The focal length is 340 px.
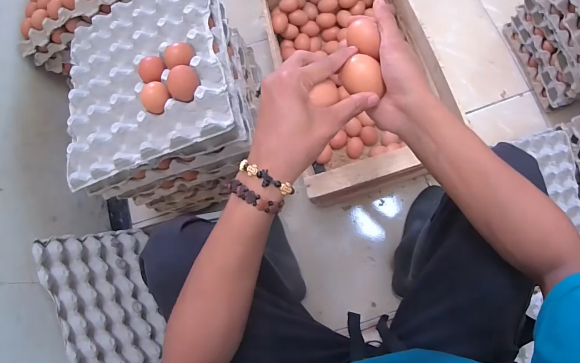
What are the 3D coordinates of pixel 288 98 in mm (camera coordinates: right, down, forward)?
(-2, -70, 285)

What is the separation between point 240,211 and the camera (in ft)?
0.957

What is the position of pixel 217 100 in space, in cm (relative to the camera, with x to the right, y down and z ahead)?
(-9.8, -10.3, 43.7)

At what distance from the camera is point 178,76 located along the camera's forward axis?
0.422m

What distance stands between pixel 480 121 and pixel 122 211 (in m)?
1.017

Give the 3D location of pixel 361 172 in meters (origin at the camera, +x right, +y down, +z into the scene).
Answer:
(0.129, -0.016, 0.615)

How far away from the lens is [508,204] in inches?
10.86

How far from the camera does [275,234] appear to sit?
788 millimetres

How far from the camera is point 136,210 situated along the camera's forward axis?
93.4 cm

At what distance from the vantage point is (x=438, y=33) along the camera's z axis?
2.846 feet

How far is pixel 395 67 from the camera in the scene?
0.966 ft

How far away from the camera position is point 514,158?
14.52 inches

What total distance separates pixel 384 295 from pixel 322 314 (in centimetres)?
15.7

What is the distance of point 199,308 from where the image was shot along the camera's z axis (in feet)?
0.962
